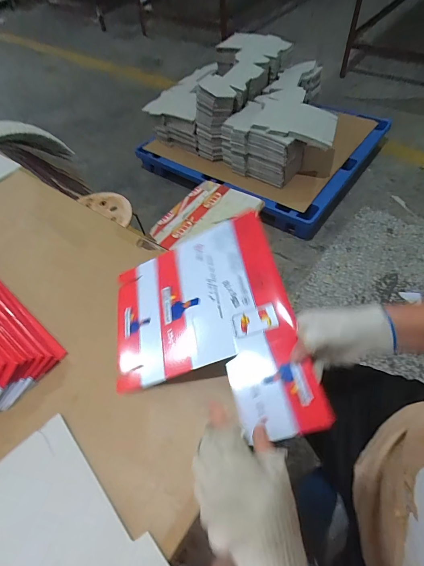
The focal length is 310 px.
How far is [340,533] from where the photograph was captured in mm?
465

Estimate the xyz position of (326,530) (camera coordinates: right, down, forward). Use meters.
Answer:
(0.184, 0.400, 0.498)

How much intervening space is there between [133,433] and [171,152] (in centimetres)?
159.3

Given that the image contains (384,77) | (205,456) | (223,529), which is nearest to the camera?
(223,529)

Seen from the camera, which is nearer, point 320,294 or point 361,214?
point 320,294

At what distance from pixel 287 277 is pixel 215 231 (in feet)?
2.92

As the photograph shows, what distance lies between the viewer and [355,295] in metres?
1.29

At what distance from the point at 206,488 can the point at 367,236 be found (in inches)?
55.54

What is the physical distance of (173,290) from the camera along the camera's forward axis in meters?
0.52

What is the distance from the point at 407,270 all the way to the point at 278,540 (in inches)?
53.07

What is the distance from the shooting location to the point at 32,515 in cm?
39.8

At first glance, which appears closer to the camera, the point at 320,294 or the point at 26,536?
the point at 26,536

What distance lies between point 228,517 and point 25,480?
29.8cm

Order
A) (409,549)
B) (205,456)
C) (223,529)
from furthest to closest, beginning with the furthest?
(205,456) > (223,529) > (409,549)

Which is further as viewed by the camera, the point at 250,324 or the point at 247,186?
the point at 247,186

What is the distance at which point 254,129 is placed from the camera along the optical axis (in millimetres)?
1374

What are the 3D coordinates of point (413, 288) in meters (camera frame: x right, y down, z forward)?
(0.832, 0.021, 1.274)

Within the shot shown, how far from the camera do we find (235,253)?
49.3cm

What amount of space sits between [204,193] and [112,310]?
0.52 m

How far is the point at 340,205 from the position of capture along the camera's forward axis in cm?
154.5

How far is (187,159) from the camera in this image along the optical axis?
1.72 m

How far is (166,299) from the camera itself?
52.4 cm

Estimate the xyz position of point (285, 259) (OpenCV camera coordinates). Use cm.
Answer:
(33.3, -10.5, 140.2)
